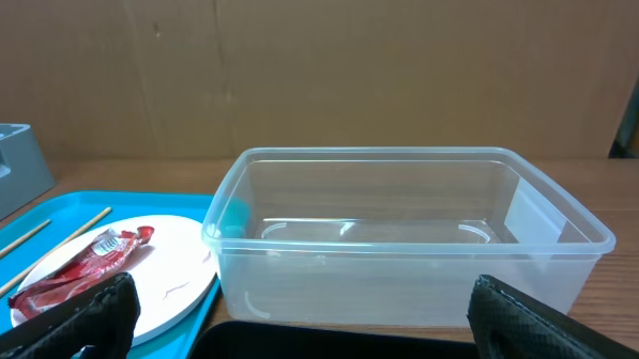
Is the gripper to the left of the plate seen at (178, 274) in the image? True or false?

false

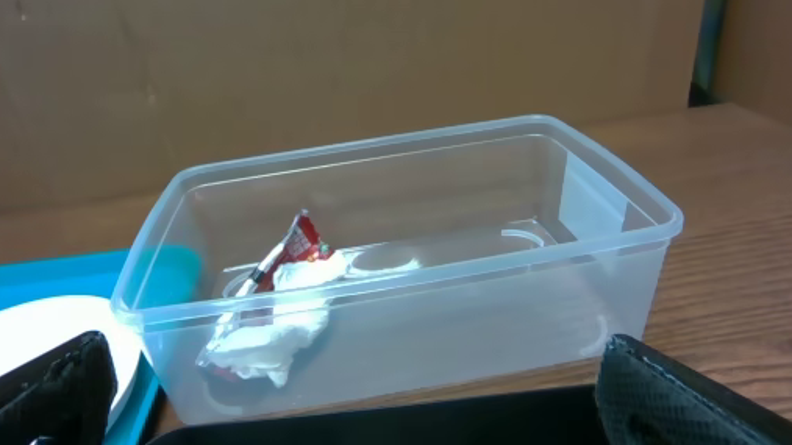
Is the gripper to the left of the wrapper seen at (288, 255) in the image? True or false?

false

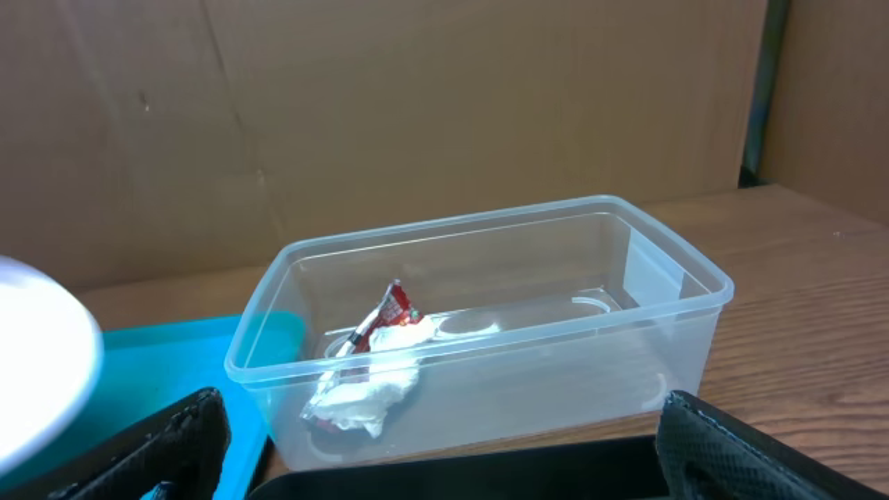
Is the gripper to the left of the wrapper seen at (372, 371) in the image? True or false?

false

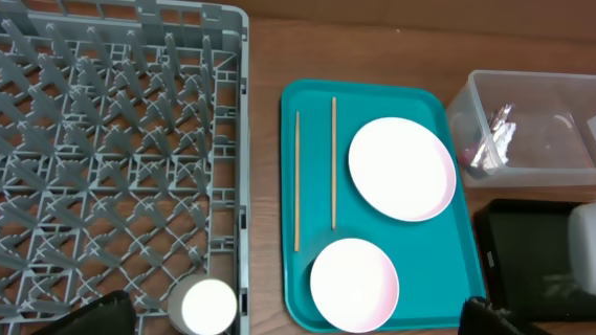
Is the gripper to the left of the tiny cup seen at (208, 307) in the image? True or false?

false

